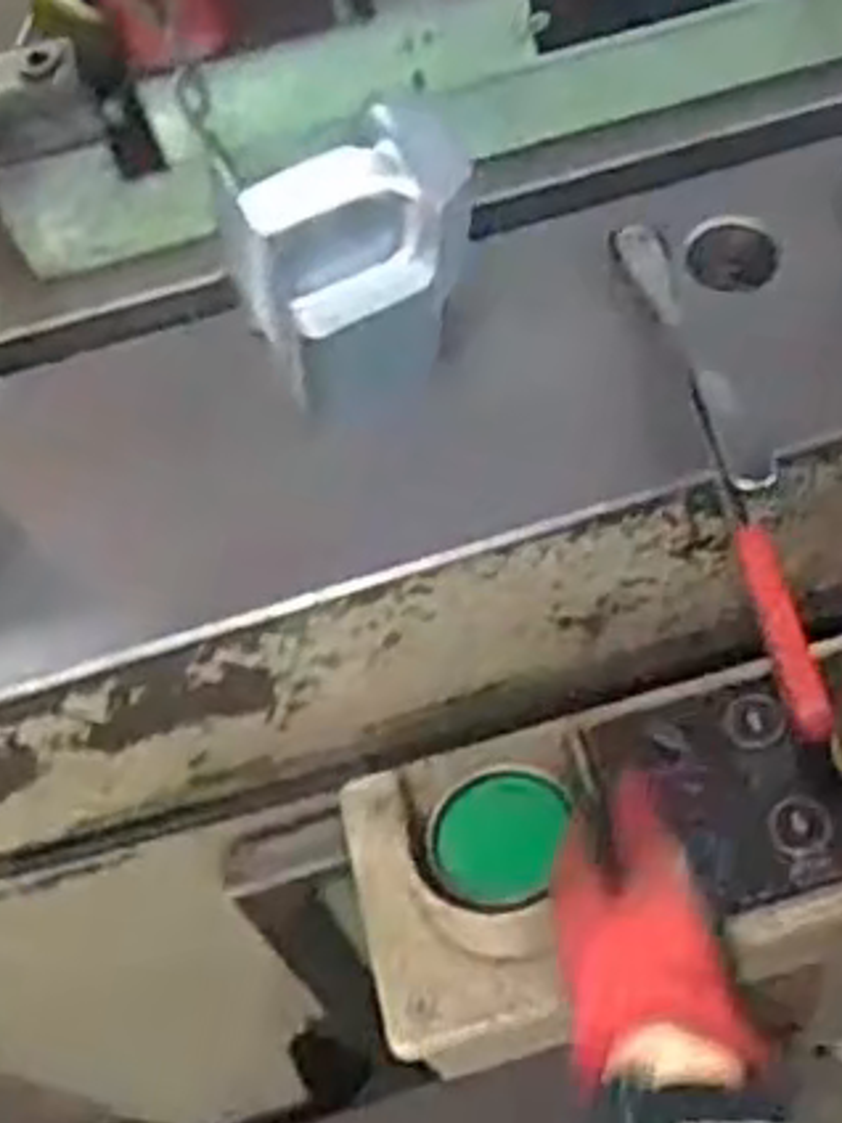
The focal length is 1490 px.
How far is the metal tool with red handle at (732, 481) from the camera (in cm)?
65.2
